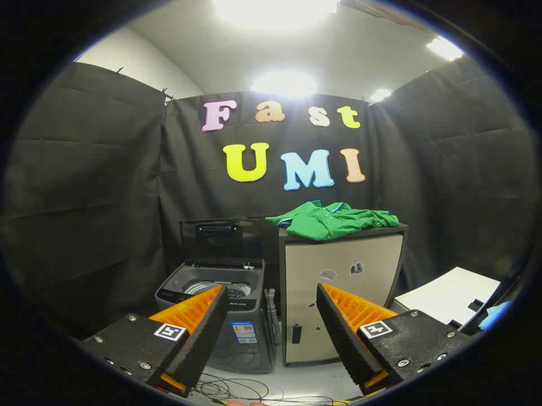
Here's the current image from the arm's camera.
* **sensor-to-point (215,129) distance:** 4.1 feet
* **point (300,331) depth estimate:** 1.8 feet
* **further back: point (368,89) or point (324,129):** Point (368,89)
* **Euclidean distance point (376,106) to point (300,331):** 6.4 feet
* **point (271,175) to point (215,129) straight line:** 2.0 feet
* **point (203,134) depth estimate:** 4.0 feet
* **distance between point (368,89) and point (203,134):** 7.1 feet
